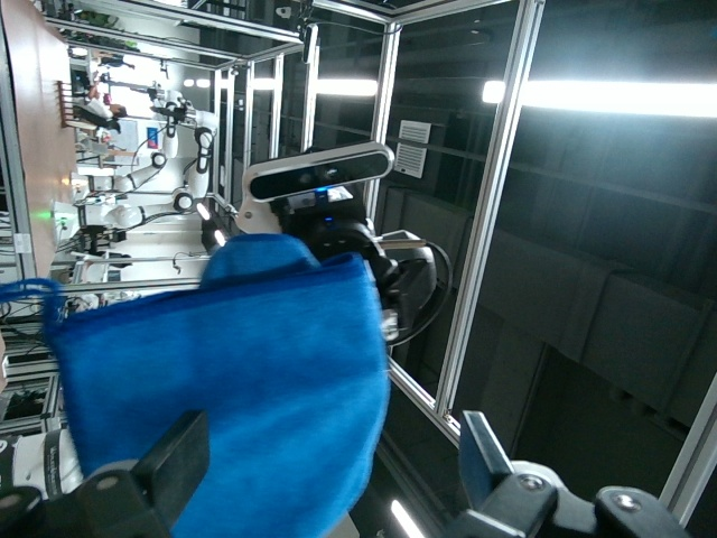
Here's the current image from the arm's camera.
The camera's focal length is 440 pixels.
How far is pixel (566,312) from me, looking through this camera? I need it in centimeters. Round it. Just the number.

251

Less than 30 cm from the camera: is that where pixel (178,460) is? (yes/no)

Yes.

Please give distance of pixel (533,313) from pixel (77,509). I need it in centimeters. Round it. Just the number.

285

